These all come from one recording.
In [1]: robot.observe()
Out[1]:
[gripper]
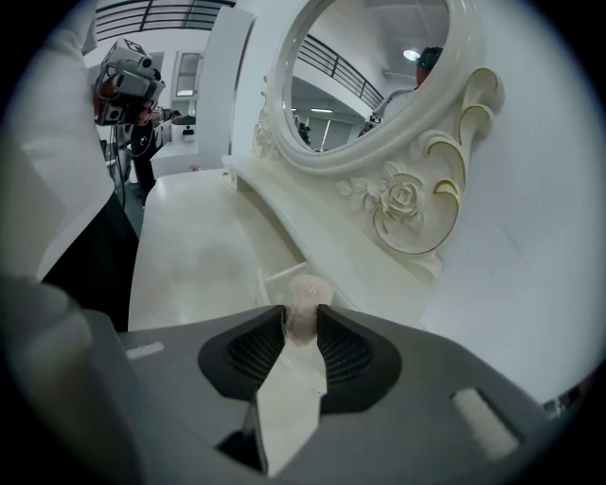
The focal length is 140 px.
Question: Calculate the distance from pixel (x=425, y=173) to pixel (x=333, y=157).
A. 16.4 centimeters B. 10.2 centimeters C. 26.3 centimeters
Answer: A. 16.4 centimeters

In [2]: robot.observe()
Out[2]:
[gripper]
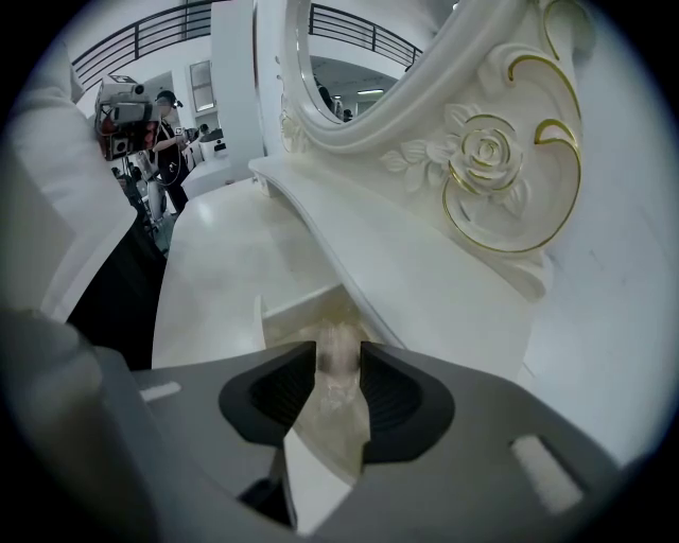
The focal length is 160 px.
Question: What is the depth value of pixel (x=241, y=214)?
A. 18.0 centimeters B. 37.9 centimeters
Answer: B. 37.9 centimeters

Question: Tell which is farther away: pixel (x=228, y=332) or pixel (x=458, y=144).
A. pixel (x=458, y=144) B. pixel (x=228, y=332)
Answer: B. pixel (x=228, y=332)

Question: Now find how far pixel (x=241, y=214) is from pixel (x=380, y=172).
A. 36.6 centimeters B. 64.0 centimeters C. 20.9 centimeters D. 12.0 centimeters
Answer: A. 36.6 centimeters

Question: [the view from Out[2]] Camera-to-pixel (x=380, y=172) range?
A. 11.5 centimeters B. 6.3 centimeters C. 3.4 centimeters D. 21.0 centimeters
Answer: D. 21.0 centimeters

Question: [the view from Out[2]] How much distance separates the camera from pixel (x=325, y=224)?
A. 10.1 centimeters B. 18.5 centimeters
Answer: B. 18.5 centimeters

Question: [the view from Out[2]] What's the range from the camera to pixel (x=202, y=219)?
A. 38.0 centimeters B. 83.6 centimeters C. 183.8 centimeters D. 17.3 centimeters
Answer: A. 38.0 centimeters

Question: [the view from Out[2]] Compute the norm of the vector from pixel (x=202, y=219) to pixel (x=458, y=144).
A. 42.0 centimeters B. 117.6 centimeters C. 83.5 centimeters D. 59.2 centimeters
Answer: D. 59.2 centimeters

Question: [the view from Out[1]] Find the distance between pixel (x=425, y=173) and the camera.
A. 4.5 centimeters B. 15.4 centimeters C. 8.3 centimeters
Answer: B. 15.4 centimeters

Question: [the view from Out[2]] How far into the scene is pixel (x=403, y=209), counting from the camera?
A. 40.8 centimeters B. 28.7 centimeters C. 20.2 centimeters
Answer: C. 20.2 centimeters

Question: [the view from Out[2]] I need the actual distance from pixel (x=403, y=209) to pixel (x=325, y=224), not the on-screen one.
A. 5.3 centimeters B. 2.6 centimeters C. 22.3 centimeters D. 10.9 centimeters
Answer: D. 10.9 centimeters

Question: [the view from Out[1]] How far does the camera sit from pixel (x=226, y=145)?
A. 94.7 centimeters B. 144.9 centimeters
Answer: A. 94.7 centimeters

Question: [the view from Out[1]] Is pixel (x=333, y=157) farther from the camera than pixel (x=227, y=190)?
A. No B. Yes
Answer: A. No

